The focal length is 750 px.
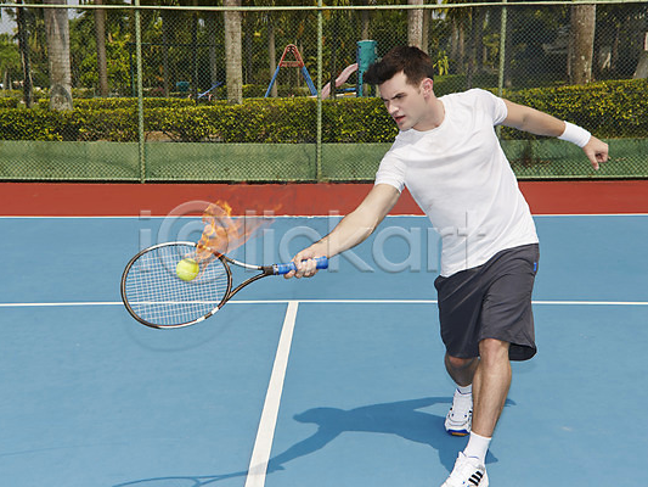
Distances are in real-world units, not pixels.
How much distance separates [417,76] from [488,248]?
0.86 meters

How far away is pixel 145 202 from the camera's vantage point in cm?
1181

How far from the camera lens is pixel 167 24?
665 inches

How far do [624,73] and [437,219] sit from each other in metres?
12.3

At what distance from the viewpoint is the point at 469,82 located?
1420 centimetres

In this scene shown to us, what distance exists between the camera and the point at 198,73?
2001 cm

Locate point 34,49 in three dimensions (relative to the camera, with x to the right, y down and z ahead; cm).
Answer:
(-649, -435, 1661)

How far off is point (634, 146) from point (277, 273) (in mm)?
12080

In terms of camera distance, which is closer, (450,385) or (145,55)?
(450,385)

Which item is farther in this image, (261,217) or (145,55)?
(145,55)

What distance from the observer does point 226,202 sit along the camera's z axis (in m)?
13.0

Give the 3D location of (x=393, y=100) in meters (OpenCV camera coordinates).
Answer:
(0.31, -0.65, 3.38)

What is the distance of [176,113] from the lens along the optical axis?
1401 cm

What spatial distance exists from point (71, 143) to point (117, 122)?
0.93m

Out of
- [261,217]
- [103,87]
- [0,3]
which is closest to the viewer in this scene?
[261,217]

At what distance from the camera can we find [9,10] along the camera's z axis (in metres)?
17.0

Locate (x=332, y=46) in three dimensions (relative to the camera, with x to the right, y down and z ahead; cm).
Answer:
(18, -422, 1601)

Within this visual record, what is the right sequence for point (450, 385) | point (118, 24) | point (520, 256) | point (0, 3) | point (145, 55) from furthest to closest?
point (118, 24) → point (145, 55) → point (0, 3) → point (450, 385) → point (520, 256)

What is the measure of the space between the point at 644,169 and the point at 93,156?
1003cm

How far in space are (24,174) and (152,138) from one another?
2.41 metres

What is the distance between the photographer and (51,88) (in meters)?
15.1

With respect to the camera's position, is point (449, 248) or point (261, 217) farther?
point (261, 217)

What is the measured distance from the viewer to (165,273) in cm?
471
